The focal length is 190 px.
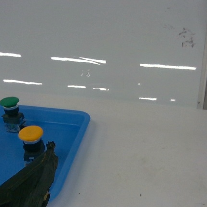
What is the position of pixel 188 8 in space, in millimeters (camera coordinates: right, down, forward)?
(260, -292, 578)

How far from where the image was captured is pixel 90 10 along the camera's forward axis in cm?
60.9

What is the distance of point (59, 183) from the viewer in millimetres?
297

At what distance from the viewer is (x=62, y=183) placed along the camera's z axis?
298 millimetres

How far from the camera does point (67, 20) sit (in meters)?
0.622

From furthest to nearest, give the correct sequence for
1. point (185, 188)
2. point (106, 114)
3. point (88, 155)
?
1. point (106, 114)
2. point (88, 155)
3. point (185, 188)

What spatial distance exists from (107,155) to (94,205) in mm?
113

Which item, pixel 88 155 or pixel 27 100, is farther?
pixel 27 100

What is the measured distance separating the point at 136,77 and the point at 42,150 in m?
0.378

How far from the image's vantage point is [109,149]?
0.410m

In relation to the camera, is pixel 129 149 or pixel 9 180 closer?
pixel 9 180

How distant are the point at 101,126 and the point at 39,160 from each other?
0.397 m

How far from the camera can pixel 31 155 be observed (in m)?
0.339

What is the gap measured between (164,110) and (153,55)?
18.0 centimetres

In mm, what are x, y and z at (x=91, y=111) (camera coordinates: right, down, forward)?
(-32, 23, 544)

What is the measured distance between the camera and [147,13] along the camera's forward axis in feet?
1.943

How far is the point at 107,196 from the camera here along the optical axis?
311 millimetres

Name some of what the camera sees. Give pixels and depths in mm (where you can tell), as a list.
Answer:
- tray (74, 136)
- yellow button (31, 142): 326 mm
- green button (10, 113): 426 mm
